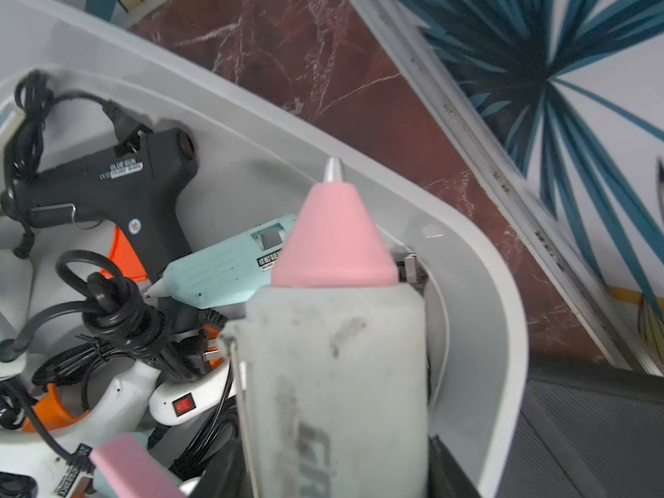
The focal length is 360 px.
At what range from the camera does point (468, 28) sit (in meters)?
0.290

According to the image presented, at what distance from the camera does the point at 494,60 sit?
0.282 meters

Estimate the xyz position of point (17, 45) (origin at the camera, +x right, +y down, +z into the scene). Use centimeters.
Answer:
(-24.3, -14.6, 28.0)

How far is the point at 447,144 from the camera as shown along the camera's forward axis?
287 millimetres

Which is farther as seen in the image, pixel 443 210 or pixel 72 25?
pixel 72 25

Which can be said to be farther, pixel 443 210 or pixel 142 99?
pixel 142 99

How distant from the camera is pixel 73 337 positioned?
0.289 m

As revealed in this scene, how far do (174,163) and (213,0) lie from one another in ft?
0.506

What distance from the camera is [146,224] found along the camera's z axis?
0.260 m

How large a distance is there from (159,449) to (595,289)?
1.225 ft

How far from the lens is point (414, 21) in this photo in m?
0.359

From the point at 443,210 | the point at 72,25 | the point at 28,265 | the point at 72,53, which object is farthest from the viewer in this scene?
the point at 28,265

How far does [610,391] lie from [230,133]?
0.897 ft

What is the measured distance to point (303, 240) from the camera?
81 millimetres

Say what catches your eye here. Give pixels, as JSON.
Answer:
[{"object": "grubby white glue gun", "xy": [336, 368]}]

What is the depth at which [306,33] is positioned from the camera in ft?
1.012

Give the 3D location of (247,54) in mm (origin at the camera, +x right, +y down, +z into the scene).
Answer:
(-72, -154, 310)

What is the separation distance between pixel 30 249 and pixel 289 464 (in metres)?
0.319
